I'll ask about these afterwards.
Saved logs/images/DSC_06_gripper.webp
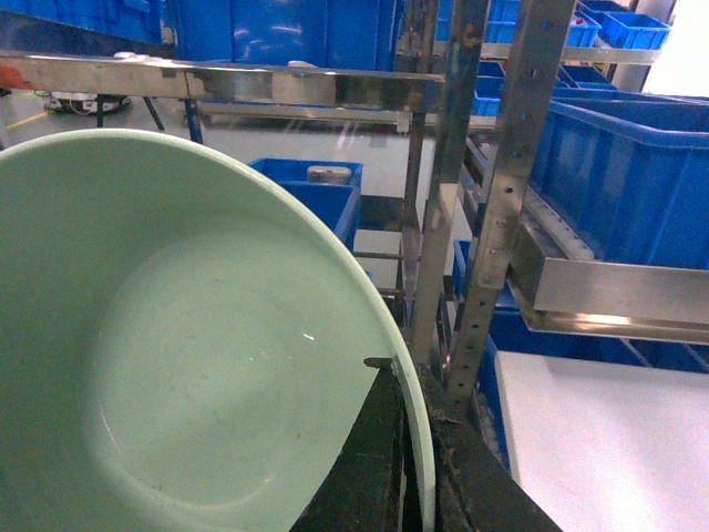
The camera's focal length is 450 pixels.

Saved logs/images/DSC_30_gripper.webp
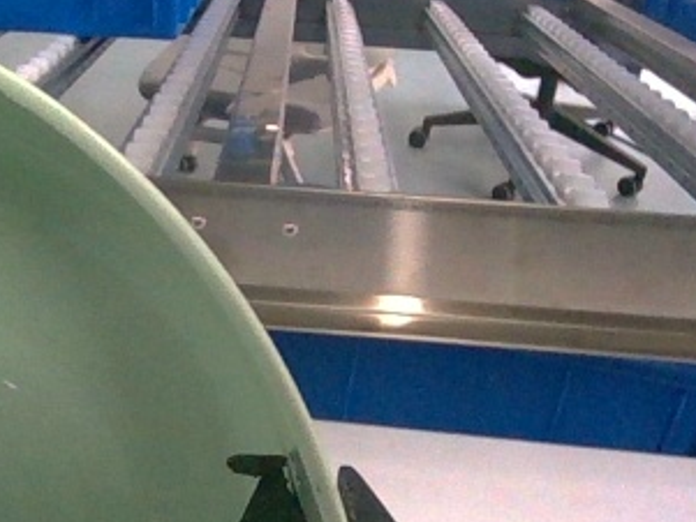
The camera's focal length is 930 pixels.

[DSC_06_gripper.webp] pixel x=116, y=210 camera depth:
10.2 cm
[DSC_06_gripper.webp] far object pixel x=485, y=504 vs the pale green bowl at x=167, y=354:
The pale green bowl at x=167, y=354
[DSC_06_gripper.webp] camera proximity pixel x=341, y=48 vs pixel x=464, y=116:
Pixel x=464, y=116
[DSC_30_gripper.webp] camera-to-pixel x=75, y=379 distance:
11.0 cm
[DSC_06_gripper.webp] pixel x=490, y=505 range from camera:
6.2 cm
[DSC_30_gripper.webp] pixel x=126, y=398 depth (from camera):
10.3 cm
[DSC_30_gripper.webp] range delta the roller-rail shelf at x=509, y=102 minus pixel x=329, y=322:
30.2 cm
